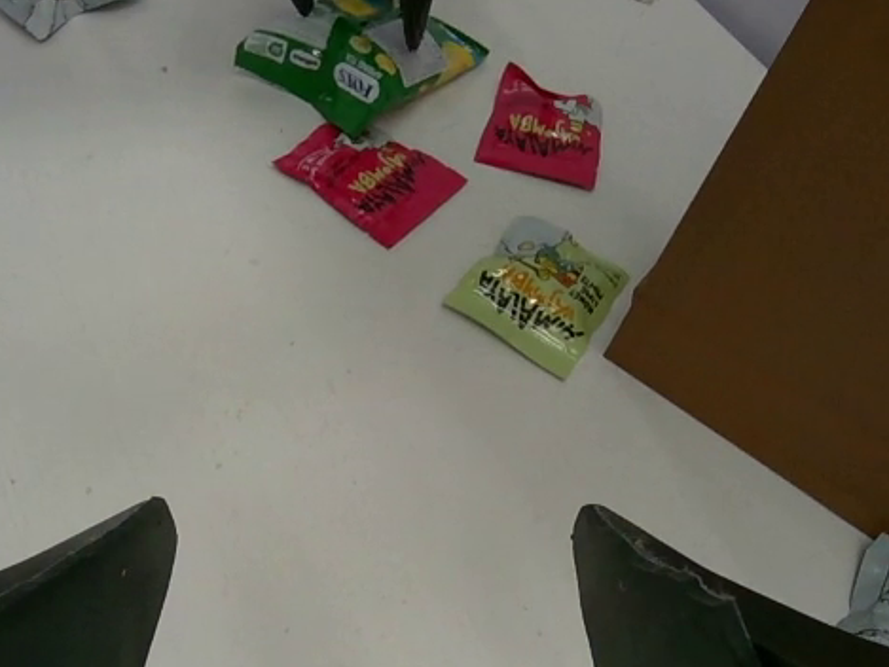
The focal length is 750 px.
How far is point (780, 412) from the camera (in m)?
0.405
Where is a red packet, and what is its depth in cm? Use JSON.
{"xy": [385, 182], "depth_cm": 50.4}
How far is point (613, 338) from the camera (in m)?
0.447
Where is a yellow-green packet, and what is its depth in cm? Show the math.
Location: (544, 290)
Endpoints: (490, 257), (598, 327)
Apparent span = sqrt((598 - 490)^2 + (327 - 257)^2) = 129 px
Actual span: about 8.2 cm
Depth = focal length * actual span / apparent span = 750 * 8.2 / 129 = 47.7 cm
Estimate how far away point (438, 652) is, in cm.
36.0
